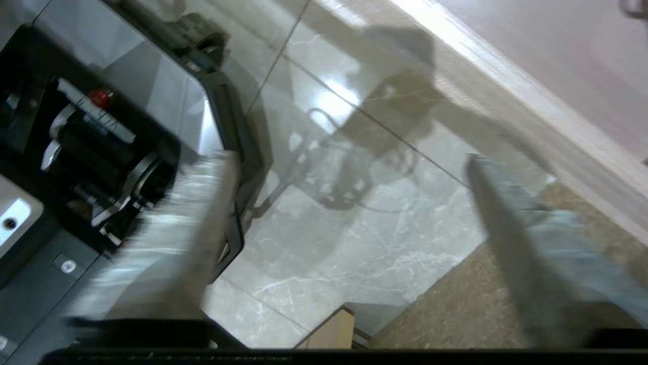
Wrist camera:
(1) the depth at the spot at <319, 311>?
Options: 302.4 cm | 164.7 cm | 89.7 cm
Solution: 89.7 cm
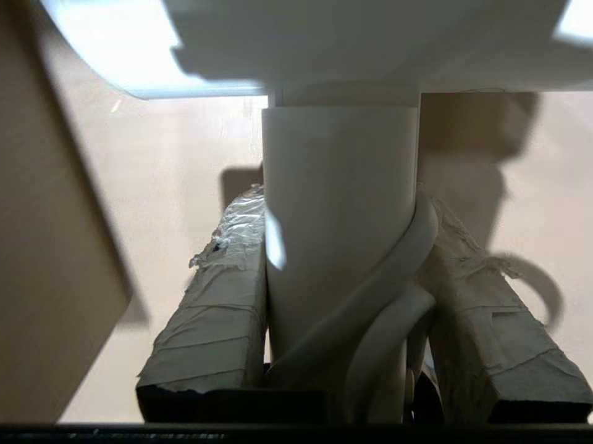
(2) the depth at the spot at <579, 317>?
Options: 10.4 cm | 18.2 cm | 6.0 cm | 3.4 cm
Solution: 18.2 cm
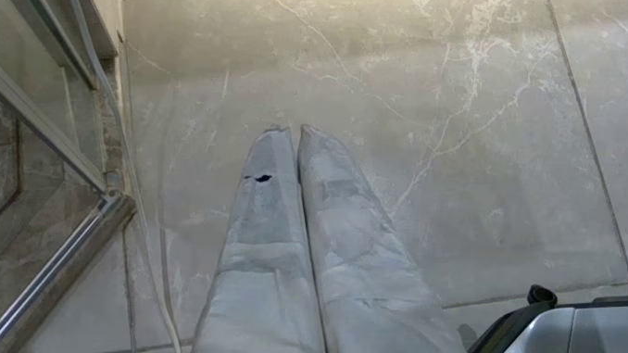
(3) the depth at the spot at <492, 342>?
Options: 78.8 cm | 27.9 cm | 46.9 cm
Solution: 46.9 cm
